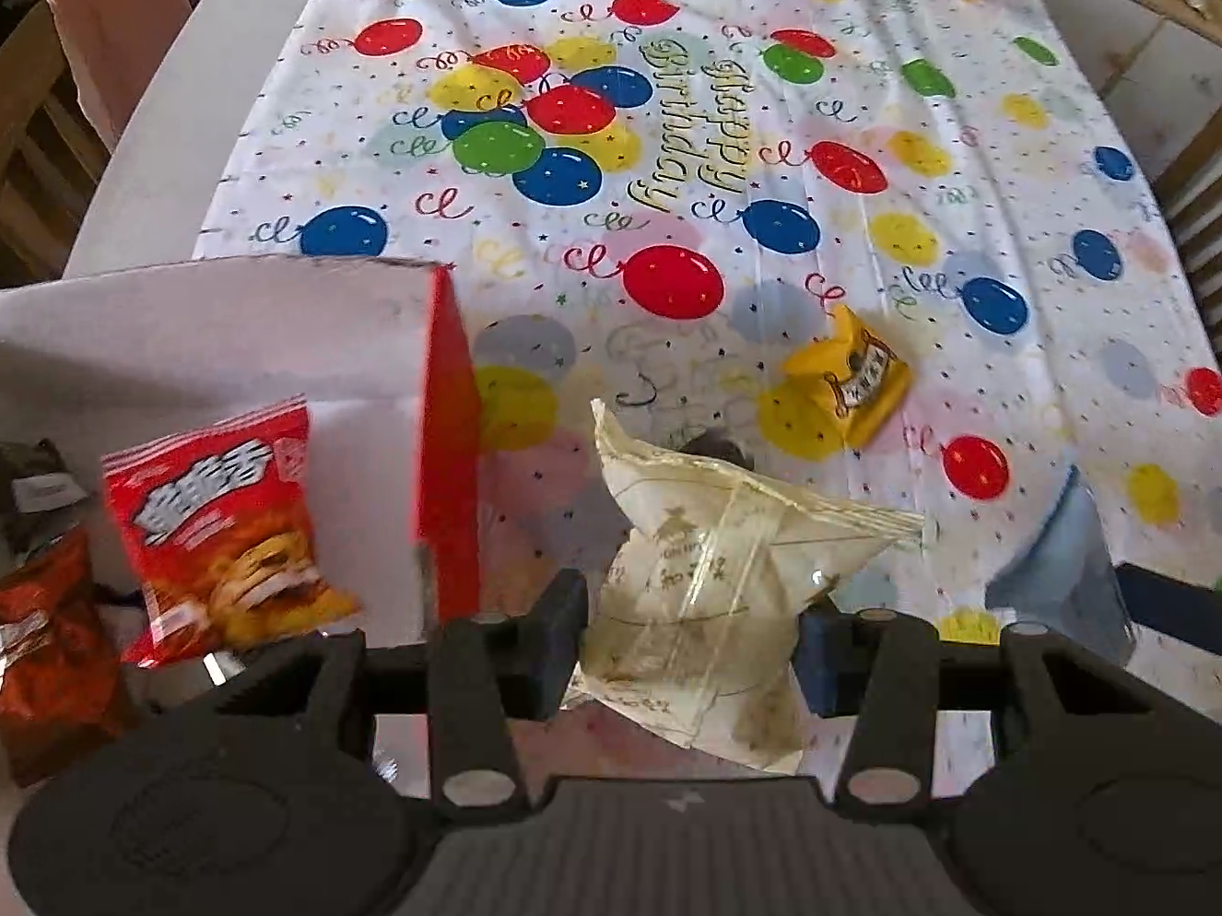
In the camera's view, should the gripper head left or right to get from the red crisp packet at column 211, row 515 to the yellow snack packet at column 851, row 374?
A: left
B: right
Answer:
B
In a camera coordinate system whose z axis points into the scene, would the pale cream snack packet at column 692, row 632 sit at a lower z than the yellow snack packet at column 851, row 374?
A: no
B: yes
Answer:
B
Told to pick the object farther right in the photo, which should the robot choose: the pale cream snack packet at column 692, row 632 or the red crisp packet at column 211, row 515?
A: the pale cream snack packet
B: the red crisp packet
Answer:
A
In a re-render with exponential distance fog, which would show weaker contrast, the yellow snack packet at column 851, row 374 or the pale cream snack packet at column 692, row 632?
A: the pale cream snack packet
B: the yellow snack packet
Answer:
B
If every pixel's x were replaced by width minus x, which side would the yellow snack packet at column 851, row 374 land on, left or right?
A: right
B: left
Answer:
B
